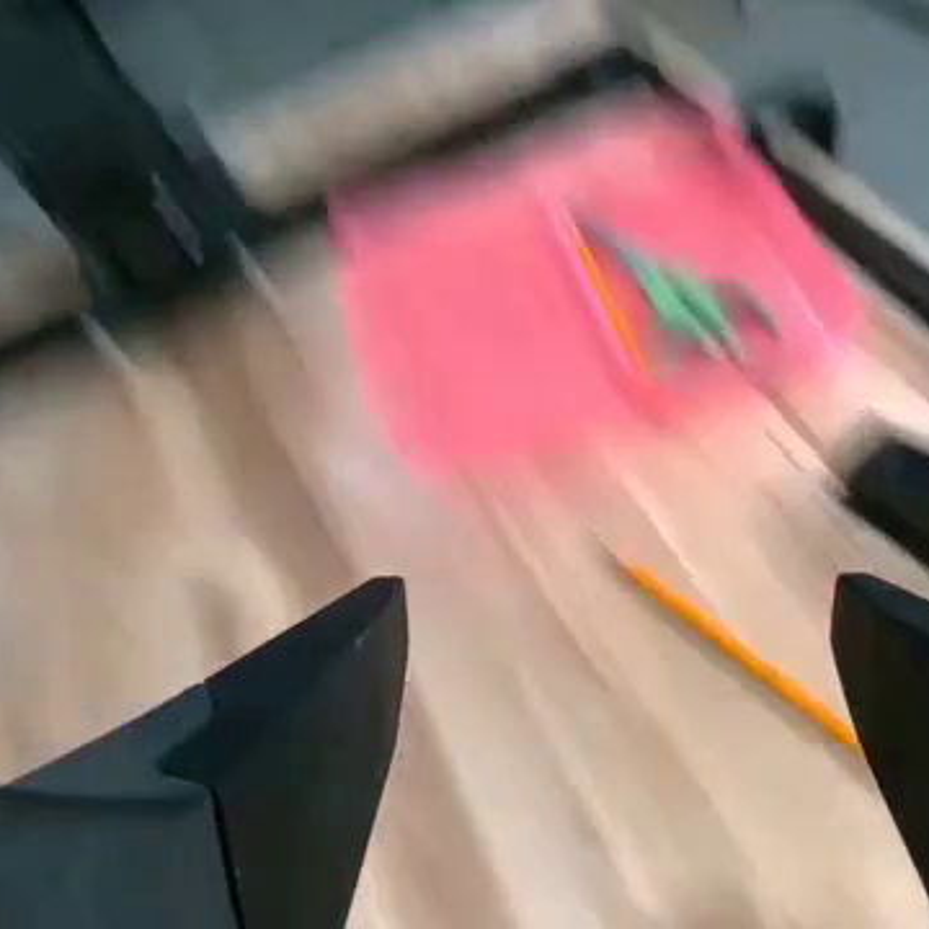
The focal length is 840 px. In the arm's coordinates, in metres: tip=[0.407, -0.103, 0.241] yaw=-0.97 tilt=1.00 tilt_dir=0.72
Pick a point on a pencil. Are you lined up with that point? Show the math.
Pencil: at (664, 594)
Going straight down, the gripper lands at: (701, 912)
Gap right in the picture ≈ -0.004 m
Gap up in the picture ≈ 0.130 m
Picture right, in the arm's axes = (cos(yaw), sin(yaw)) = (cos(-0.97), sin(-0.97)) = (0.565, -0.825)
Picture up, in the arm's axes = (-sin(yaw), cos(yaw)) = (0.825, 0.565)
Move = gap right × picture right + gap up × picture up = -0.004 × (0.565, -0.825) + 0.130 × (0.825, 0.565) = (0.105, 0.077) m
New position = tip + move = (0.407, -0.103) + (0.105, 0.077) = (0.512, -0.026) m
Distance to move = √(0.105² + 0.077²) = 0.130 m
Lined up (within 0.02 m)? 0.130 ≥ 0.02, so no
